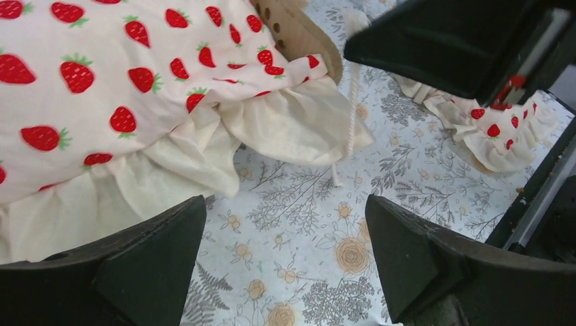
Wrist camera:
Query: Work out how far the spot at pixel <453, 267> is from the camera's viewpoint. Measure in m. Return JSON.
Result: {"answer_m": 0.07}
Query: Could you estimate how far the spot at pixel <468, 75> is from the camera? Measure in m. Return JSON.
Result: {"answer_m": 0.16}
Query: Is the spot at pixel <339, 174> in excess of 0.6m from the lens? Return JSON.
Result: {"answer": false}
